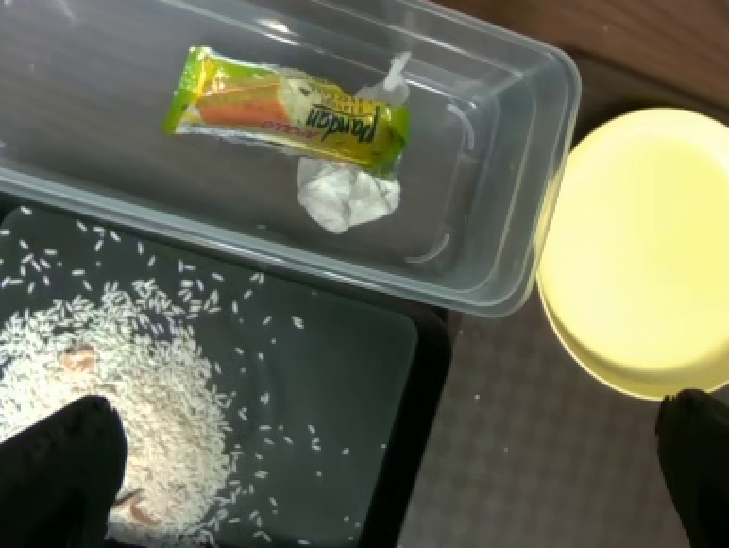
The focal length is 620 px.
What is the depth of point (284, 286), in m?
0.368
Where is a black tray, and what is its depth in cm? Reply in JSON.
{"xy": [363, 488], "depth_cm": 37.2}
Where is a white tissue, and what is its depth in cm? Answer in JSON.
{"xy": [346, 197], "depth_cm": 34.8}
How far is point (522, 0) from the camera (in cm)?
40.6
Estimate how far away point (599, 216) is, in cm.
40.3
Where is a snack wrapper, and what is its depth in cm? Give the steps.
Position in the image: (250, 102)
Edge pixels: (178, 88), (407, 134)
Apparent size = √((407 − 178)² + (134 − 88)²) = 234 px
True size ≈ 13.3 cm
Distance from the camera = focal length × true size ÷ apparent size = 620 × 13.3 ÷ 234 = 35.2 cm
